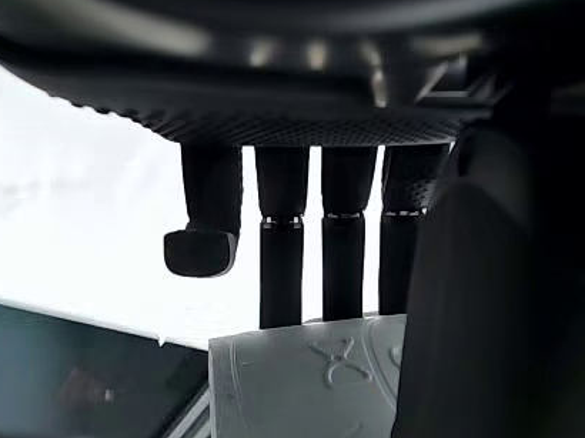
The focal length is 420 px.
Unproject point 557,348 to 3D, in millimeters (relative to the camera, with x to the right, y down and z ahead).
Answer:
(26, 13, 41)

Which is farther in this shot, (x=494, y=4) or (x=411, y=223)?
(x=411, y=223)

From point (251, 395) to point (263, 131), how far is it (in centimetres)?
5.4

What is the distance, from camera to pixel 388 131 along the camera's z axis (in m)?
0.069

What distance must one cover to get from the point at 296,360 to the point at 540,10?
7.3 centimetres

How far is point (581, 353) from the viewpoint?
0.040 metres

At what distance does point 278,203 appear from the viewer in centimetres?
12.5

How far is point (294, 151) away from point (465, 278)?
0.258ft

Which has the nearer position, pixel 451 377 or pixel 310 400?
pixel 451 377

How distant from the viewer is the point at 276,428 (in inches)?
3.31

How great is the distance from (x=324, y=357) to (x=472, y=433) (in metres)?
0.045

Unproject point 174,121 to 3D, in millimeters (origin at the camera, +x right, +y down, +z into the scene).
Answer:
(-19, -16, 72)

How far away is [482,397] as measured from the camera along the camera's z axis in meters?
0.046

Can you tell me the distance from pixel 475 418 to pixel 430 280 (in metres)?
0.016

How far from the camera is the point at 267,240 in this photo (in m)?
0.129

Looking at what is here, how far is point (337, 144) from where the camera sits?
8.2cm

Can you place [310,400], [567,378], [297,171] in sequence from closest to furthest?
1. [567,378]
2. [310,400]
3. [297,171]

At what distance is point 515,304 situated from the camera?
4.3 cm

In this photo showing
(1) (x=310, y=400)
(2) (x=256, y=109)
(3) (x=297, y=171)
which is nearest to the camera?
(2) (x=256, y=109)

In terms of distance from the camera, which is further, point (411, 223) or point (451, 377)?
point (411, 223)

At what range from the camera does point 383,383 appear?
0.280 feet

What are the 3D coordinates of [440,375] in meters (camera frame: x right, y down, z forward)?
(0.018, 0.019, 0.050)
